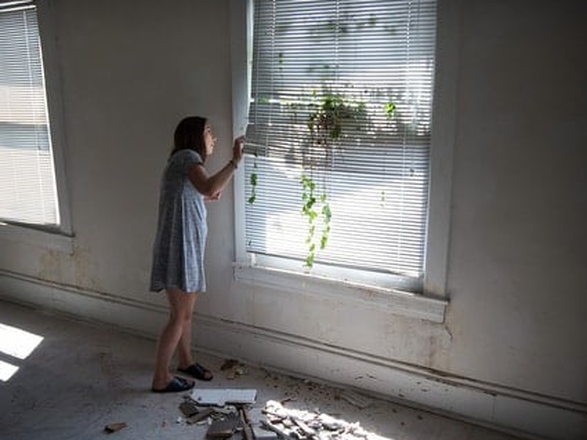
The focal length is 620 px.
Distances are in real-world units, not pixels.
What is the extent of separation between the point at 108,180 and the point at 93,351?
1.28 metres

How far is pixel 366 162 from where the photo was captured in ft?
11.8

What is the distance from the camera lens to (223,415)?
3.54m

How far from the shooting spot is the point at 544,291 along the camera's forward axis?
3280 millimetres

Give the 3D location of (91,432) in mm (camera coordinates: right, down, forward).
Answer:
(-1120, 1185, 3343)

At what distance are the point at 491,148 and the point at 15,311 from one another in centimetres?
401

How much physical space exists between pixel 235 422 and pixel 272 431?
22 cm

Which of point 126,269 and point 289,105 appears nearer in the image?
point 289,105

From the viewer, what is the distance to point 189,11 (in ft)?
13.1

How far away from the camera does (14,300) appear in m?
5.33

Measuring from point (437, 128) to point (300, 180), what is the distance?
86 centimetres

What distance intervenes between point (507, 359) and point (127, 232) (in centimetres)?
273

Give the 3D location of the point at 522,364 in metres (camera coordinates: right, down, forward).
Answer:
(1.18, 0.76, 3.39)

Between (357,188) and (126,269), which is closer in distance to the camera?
(357,188)

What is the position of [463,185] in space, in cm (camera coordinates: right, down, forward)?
(88, -18, 338)

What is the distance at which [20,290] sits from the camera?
17.4ft

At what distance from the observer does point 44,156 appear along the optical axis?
4912 millimetres

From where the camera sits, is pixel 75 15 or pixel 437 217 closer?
pixel 437 217

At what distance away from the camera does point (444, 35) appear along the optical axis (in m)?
3.27

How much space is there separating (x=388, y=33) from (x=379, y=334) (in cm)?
170

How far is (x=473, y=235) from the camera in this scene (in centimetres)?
341
